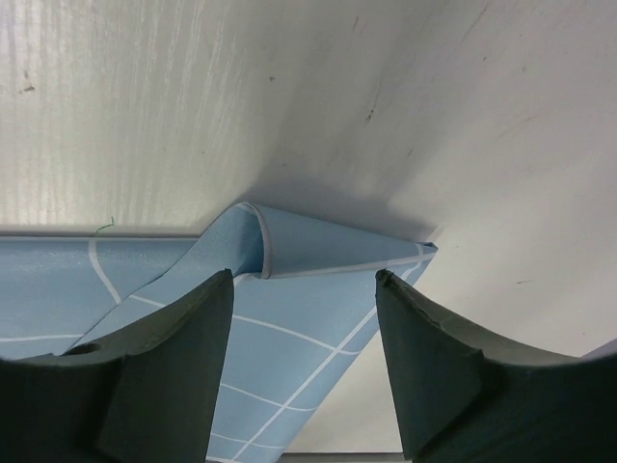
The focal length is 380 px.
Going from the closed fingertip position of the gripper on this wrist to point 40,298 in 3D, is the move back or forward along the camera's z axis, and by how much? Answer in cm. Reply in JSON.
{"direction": "forward", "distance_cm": 2.4}

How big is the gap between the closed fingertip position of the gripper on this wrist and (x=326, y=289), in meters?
0.04

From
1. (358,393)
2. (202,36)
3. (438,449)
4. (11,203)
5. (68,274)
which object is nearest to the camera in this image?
(438,449)

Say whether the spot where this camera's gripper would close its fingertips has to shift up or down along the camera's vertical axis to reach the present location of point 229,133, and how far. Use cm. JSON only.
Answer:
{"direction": "up", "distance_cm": 5.0}

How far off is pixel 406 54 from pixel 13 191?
142 mm

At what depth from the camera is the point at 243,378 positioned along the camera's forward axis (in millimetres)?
250

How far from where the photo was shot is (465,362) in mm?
67

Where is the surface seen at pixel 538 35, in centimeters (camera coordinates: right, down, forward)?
(7.1, -6.1, 11.5)

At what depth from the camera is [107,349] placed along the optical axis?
0.07 metres

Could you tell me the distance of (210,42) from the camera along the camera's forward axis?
0.11 metres

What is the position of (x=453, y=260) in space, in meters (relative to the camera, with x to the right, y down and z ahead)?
(0.075, 0.015, 0.195)

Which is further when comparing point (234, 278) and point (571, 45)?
point (234, 278)

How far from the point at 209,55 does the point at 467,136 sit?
0.309ft

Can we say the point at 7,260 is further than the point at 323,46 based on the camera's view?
Yes

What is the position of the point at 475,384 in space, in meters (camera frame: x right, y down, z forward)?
(0.028, 0.026, 0.063)

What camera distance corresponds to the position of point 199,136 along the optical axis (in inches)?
4.96

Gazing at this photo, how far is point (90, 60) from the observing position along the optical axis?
105mm

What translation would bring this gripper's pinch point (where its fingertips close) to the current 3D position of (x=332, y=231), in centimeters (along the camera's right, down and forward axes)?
(1.1, -1.8, 0.4)

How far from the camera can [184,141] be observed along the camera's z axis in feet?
0.41

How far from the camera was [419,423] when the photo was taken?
94 mm

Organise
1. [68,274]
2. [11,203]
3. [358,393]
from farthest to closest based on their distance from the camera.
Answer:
[358,393]
[68,274]
[11,203]

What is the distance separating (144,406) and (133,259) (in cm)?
10.5

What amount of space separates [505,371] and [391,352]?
0.07m

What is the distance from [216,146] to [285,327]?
0.11 meters

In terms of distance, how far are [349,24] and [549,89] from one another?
76 mm

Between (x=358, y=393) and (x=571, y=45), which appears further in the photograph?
(x=358, y=393)

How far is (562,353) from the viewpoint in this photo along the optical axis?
0.31m
